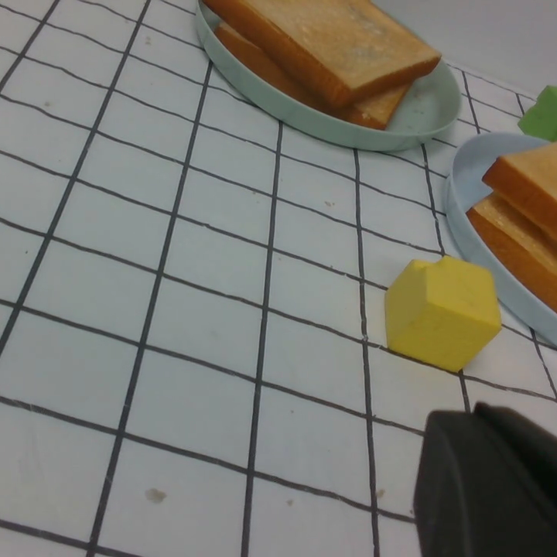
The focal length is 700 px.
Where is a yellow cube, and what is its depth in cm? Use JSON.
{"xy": [441, 313], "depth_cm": 28.7}
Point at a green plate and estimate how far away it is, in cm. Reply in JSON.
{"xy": [428, 107], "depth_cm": 47.2}
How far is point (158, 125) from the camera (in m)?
0.360
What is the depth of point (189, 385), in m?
0.256
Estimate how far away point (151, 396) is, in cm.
24.7
